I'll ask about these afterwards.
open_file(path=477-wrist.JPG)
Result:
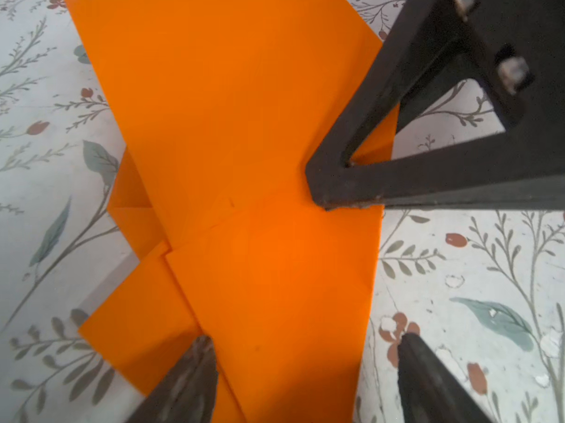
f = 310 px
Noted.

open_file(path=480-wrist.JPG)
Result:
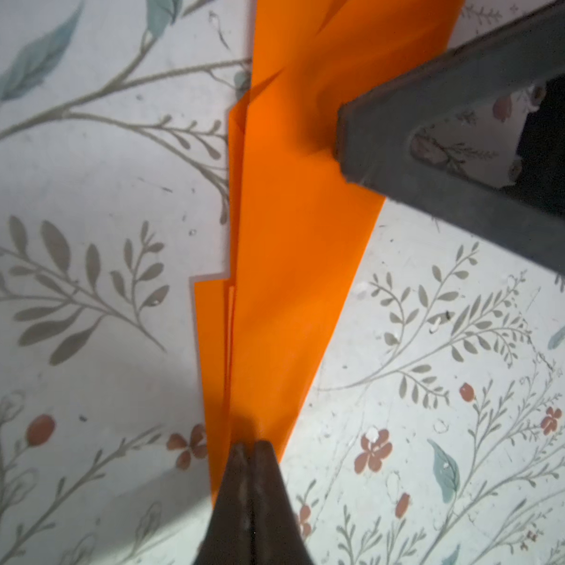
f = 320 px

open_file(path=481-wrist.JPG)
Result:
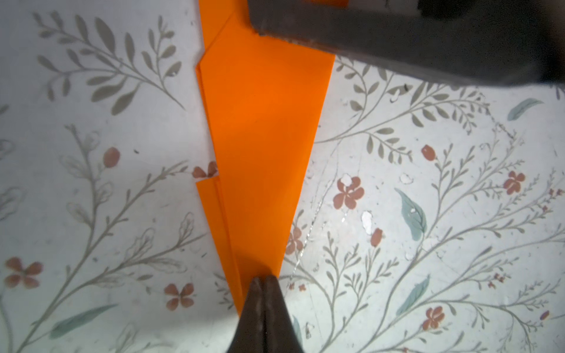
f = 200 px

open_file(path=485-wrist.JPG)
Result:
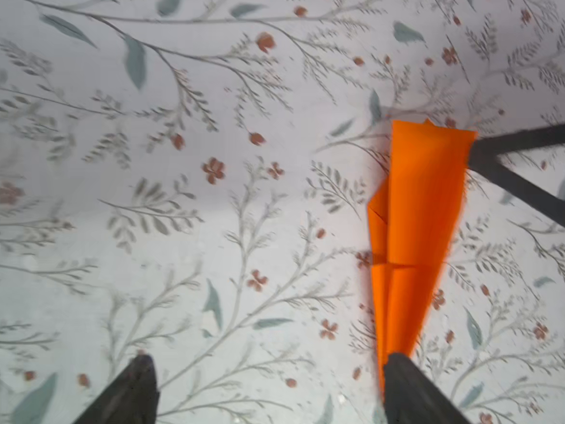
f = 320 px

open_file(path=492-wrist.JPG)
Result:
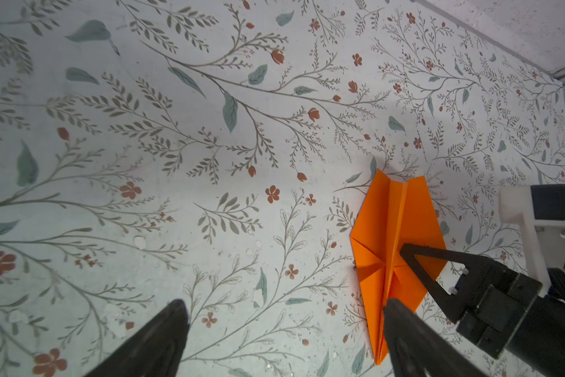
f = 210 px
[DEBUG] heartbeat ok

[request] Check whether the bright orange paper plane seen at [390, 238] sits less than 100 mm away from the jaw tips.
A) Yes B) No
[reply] B
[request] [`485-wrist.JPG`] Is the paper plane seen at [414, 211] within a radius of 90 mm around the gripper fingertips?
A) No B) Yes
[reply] A
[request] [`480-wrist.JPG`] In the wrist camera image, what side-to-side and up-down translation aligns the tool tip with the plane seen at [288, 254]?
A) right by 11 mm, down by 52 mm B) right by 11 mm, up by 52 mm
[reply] B
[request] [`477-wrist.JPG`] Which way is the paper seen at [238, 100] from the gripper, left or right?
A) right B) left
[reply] B
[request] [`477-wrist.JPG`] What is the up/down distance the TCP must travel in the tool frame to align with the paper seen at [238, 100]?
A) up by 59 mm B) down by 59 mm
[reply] A
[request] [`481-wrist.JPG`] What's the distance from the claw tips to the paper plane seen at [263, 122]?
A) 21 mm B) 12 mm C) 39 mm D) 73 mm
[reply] D
